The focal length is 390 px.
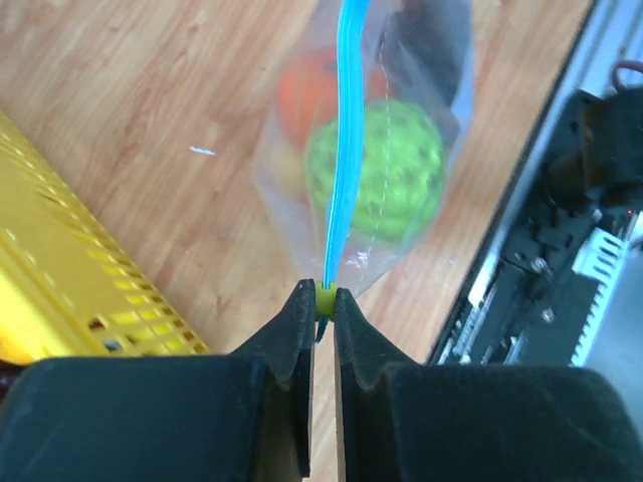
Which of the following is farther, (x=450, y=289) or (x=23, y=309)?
(x=450, y=289)

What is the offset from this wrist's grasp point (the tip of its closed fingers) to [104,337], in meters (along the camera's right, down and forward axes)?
(-0.114, 0.030, 0.051)

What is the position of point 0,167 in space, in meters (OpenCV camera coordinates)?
(-0.216, -0.051, 0.256)

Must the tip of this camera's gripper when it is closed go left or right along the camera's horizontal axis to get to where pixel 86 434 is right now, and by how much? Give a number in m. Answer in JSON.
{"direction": "left", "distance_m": 0.018}

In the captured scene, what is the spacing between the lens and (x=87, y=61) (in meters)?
0.409

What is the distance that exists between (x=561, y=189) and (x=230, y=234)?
321 mm

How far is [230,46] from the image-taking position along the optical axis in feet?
1.358

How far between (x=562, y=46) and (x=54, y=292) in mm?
508

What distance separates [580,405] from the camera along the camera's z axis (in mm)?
32

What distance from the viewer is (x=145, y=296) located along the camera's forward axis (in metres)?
0.316

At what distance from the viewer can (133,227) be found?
0.390m

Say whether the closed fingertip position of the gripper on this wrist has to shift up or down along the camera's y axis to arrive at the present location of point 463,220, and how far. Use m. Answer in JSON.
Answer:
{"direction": "up", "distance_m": 0.043}

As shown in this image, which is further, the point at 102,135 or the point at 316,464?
the point at 102,135

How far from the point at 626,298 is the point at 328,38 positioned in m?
0.408

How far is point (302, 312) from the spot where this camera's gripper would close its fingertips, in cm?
3.9

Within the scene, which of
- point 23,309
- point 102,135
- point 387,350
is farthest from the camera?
point 102,135

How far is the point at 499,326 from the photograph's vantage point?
0.386 metres

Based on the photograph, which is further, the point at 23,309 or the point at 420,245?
the point at 420,245

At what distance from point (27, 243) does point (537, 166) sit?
0.427m

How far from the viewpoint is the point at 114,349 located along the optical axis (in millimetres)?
199

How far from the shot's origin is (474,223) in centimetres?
39.7

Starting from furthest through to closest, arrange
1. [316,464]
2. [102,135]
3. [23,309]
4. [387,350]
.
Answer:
[102,135] → [316,464] → [23,309] → [387,350]

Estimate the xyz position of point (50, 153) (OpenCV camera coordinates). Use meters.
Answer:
(-0.284, -0.094, 0.397)

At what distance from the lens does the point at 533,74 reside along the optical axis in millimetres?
417

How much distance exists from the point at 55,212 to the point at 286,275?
0.197 meters

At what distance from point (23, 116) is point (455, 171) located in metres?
0.450

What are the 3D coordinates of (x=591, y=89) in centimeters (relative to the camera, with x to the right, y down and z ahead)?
(28.2, -16.6, 41.4)
